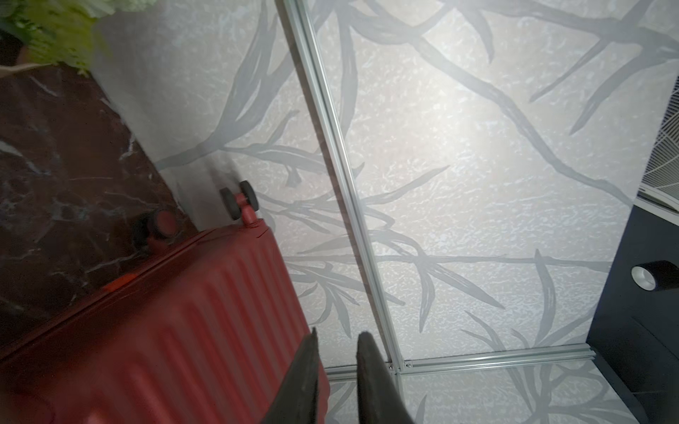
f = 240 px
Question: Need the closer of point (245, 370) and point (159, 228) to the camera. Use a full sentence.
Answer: The nearer to the camera, of point (245, 370) and point (159, 228), is point (245, 370).

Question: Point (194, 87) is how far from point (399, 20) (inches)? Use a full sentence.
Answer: The direct distance between point (399, 20) and point (194, 87) works out to 14.8 in.

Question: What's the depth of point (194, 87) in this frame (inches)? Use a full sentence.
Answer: The camera sees point (194, 87) at a depth of 17.4 in.

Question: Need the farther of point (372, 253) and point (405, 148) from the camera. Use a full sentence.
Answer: Given point (372, 253) and point (405, 148), the farther one from the lens is point (372, 253).

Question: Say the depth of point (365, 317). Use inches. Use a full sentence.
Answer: From where the picture was taken, point (365, 317) is about 29.1 in away.

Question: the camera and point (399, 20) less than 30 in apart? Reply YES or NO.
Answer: YES

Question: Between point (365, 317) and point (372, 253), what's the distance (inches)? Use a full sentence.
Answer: The segment joining point (365, 317) and point (372, 253) has a length of 11.0 in.

